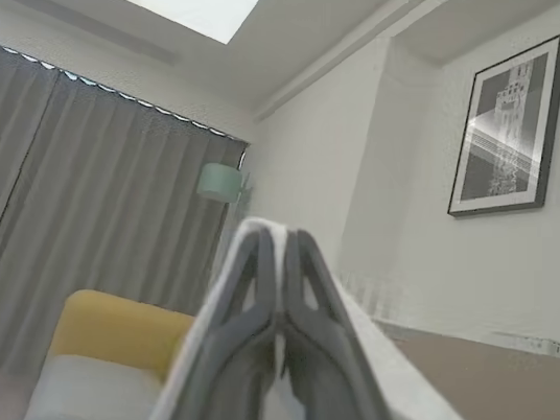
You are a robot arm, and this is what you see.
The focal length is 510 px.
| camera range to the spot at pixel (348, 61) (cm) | 277.6 |
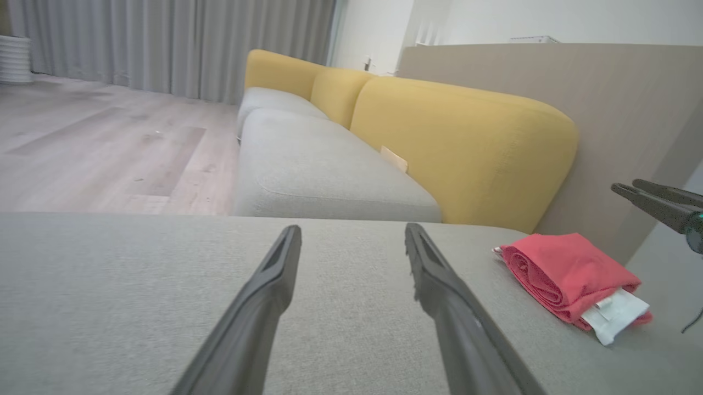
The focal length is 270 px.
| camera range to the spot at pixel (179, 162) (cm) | 143.3 |
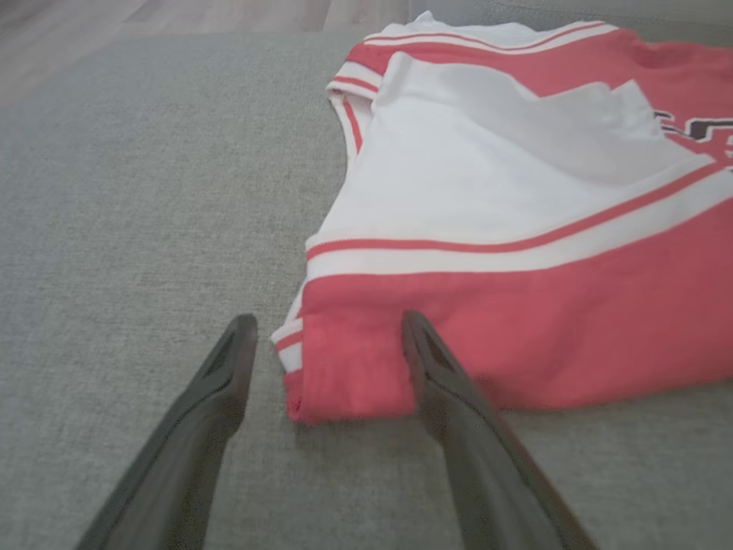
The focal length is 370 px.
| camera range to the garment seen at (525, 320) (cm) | 10.9 |
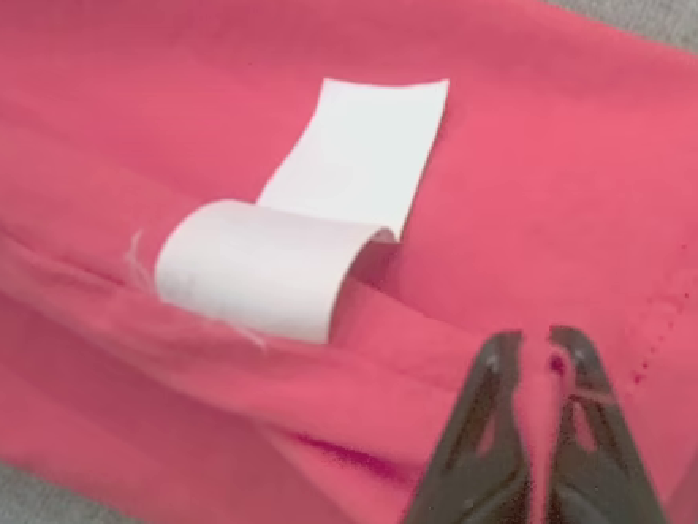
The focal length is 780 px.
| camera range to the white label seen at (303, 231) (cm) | 12.2 |
